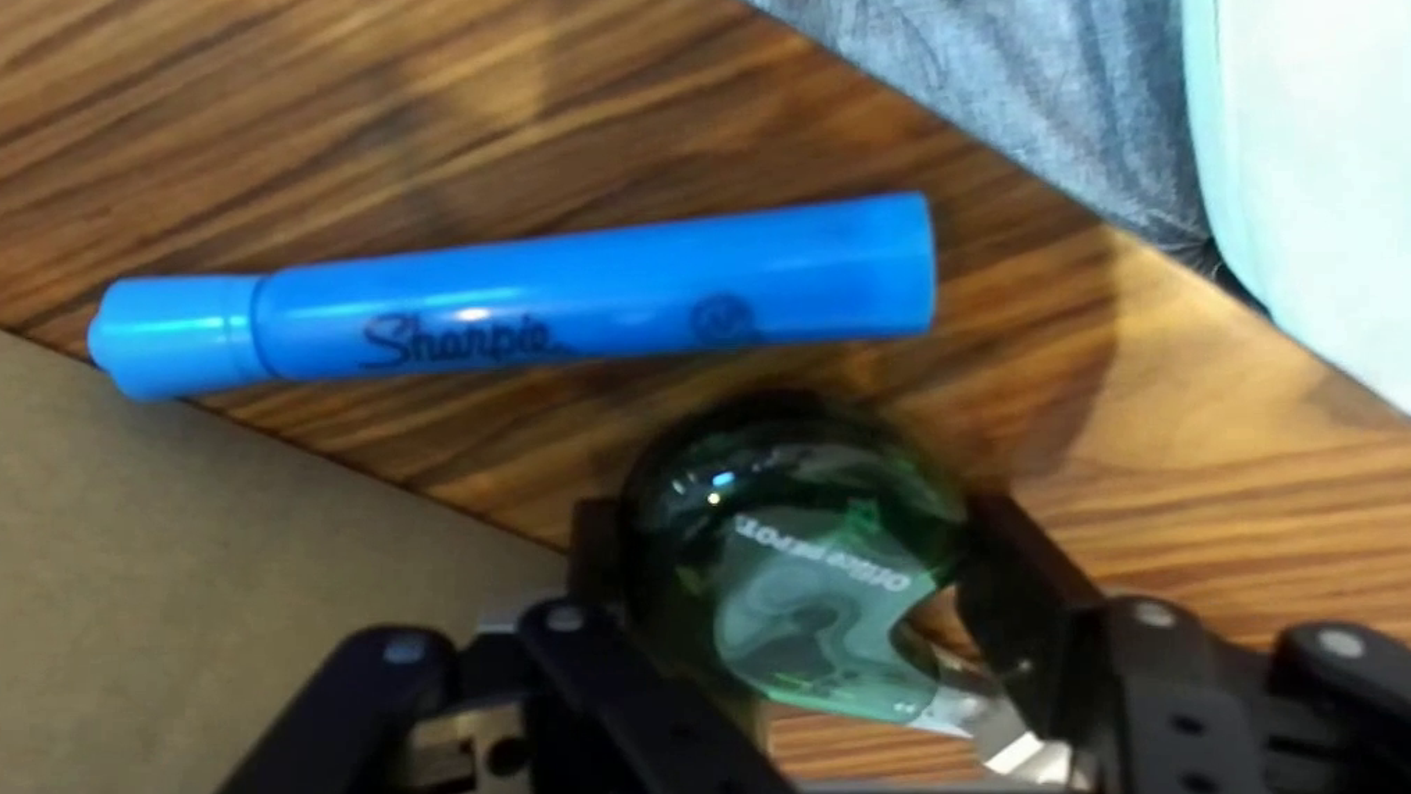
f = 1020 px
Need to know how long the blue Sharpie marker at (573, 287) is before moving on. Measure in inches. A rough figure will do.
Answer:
At its longest, the blue Sharpie marker at (573, 287) measures roughly 5 inches.
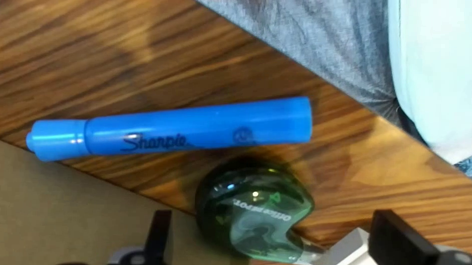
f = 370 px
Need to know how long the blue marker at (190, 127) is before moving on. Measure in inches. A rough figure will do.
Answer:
At its longest, the blue marker at (190, 127) measures roughly 5 inches.
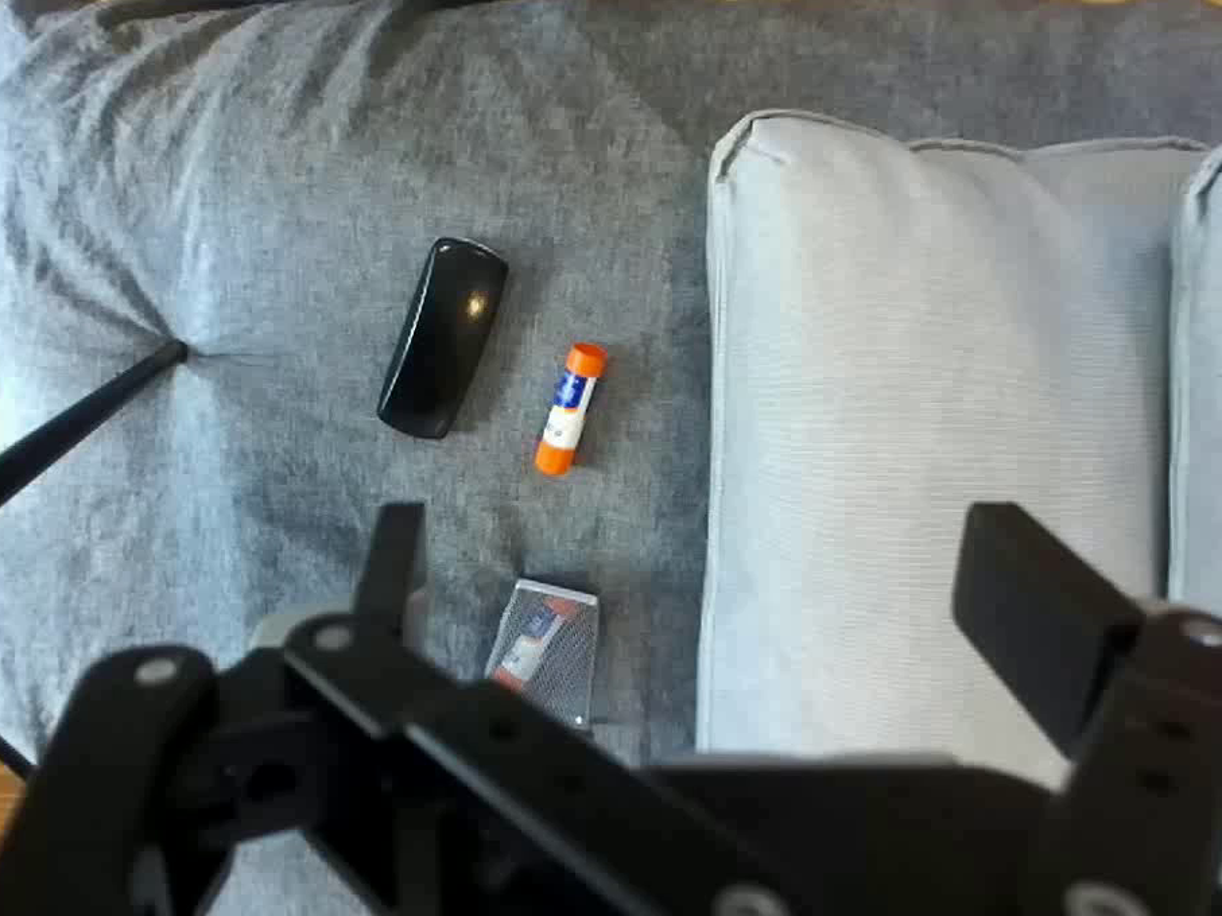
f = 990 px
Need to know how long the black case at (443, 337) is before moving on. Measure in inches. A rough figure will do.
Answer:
At its longest, the black case at (443, 337) measures roughly 6 inches.
